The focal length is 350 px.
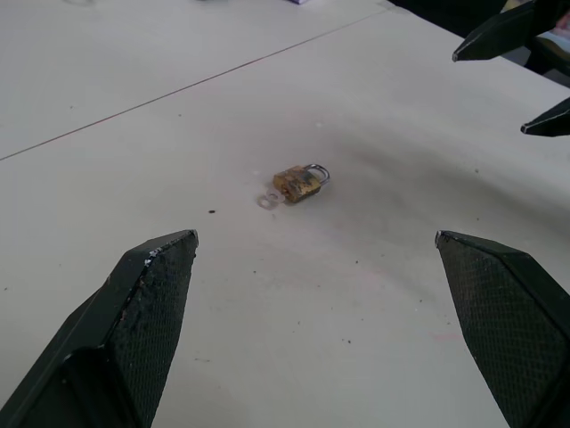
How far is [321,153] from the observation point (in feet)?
0.87

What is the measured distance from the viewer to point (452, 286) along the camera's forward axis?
0.307 feet

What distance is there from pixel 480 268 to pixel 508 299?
0.01 m

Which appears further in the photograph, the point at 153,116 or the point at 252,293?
the point at 153,116

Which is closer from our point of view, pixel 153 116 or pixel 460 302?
pixel 460 302

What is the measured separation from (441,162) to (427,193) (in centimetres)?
5.4

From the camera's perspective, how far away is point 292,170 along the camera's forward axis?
0.766 ft

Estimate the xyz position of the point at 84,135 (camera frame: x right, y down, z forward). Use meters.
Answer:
(-0.126, -0.051, 0.218)

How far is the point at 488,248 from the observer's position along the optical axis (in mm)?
80

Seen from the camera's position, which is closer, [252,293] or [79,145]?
[252,293]

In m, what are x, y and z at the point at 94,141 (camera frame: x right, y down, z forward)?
(-0.119, -0.048, 0.217)

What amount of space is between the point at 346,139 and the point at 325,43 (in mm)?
213

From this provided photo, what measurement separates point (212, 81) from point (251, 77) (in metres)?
0.04

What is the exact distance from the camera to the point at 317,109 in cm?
31.2

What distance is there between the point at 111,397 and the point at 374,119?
0.31 meters

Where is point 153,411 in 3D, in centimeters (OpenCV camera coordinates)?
(-2.6, 3.8, 6.8)

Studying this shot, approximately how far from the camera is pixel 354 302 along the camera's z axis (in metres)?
0.18

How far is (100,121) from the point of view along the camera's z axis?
0.756 ft

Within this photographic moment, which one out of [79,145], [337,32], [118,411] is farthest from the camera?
[337,32]

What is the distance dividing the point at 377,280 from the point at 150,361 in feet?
0.50

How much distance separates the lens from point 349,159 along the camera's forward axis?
10.62 inches

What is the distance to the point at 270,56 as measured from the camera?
0.36 meters

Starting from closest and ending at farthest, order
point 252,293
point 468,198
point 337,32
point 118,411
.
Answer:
point 118,411 < point 252,293 < point 468,198 < point 337,32
